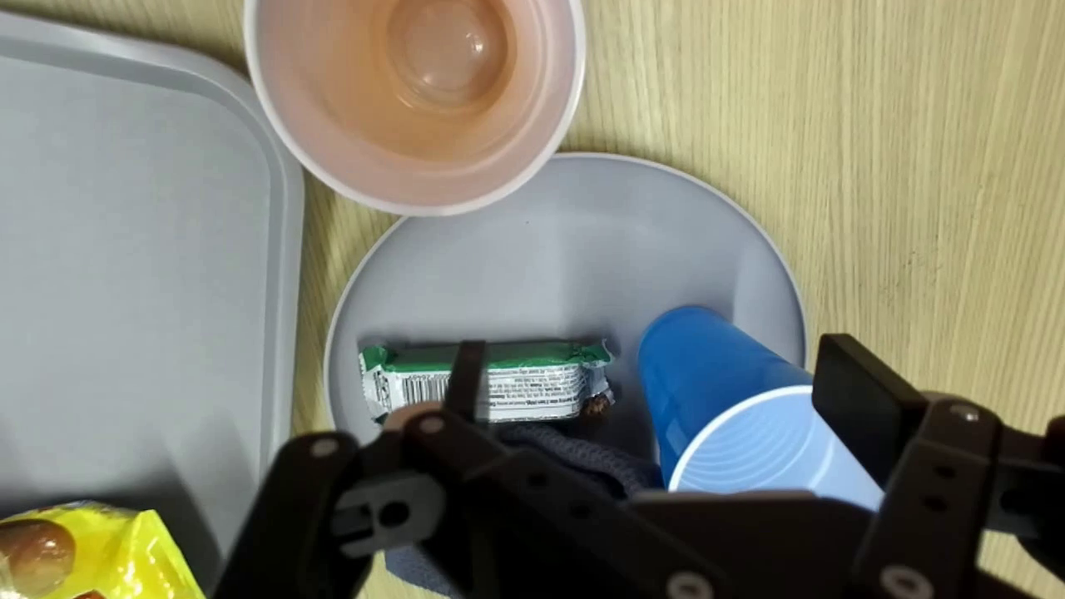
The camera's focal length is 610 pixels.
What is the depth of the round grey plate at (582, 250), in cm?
32.0
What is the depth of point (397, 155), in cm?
21.3
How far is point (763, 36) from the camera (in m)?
0.28
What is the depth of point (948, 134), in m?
0.31
